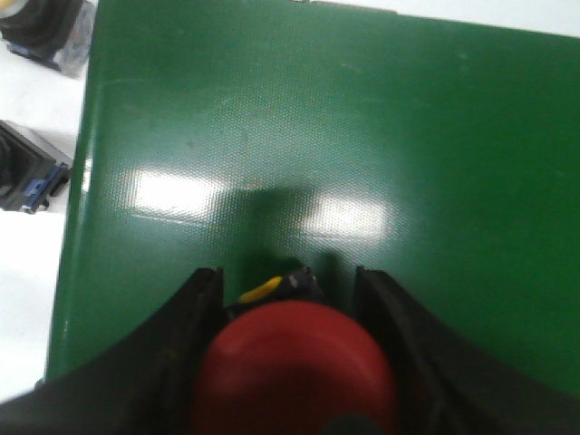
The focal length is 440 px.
Let me know the depth of the surface at column 418, row 120. Answer: Looks like 164 mm.
Based on this photo, what's the distance between the surface at column 510, row 187 and the surface at column 497, row 75? Answer: Straight line: 41 mm.
Estimate how far from the lens the surface at column 497, row 75 is. Answer: It's 165 mm away.
The surface at column 510, row 187 is how far from the camera? Answer: About 164 mm from the camera.
distance from the surface at column 373, row 178 to the surface at column 418, row 120? Answer: Estimated: 27 mm.
